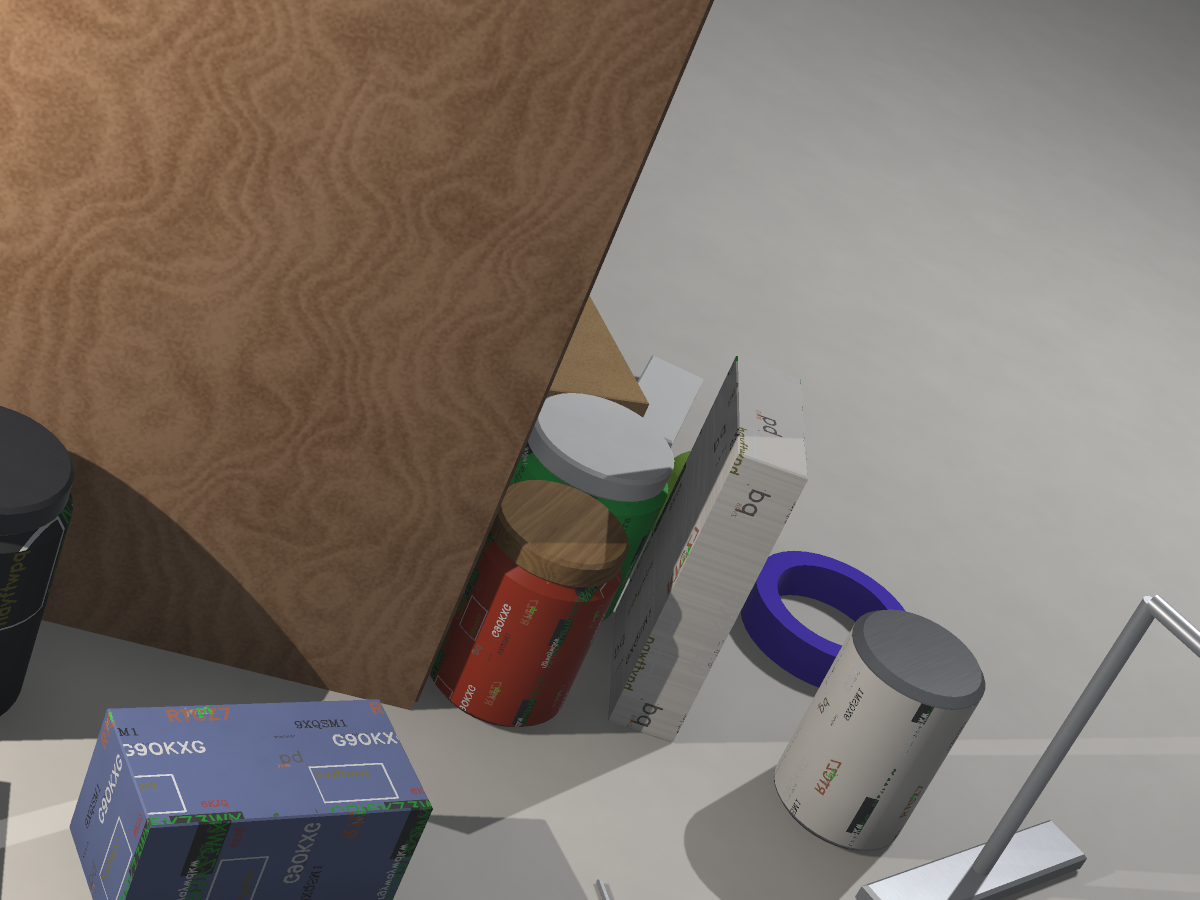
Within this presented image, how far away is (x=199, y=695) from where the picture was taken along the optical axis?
991 millimetres

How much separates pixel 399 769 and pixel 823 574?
43.2 centimetres

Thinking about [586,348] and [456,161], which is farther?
[586,348]

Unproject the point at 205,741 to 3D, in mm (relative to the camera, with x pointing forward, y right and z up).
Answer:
(860, -165, -122)

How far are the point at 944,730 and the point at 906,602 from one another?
0.27m

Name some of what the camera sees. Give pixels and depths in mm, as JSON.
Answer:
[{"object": "can", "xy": [878, 729], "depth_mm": 1031}]

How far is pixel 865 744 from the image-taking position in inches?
40.85

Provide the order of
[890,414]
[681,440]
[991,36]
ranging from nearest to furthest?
[681,440]
[890,414]
[991,36]

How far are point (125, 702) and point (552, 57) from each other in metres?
0.37

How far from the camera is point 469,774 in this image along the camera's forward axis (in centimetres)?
101.5

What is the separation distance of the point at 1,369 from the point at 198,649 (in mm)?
177

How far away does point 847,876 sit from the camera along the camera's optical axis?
3.469 feet

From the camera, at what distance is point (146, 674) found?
38.94 inches

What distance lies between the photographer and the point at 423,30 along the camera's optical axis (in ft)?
2.76

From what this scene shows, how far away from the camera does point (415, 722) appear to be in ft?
3.39

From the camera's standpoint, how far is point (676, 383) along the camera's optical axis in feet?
4.54

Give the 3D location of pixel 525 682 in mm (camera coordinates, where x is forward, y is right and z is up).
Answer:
(1032, -37, -117)

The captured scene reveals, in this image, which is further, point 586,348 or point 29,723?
point 586,348
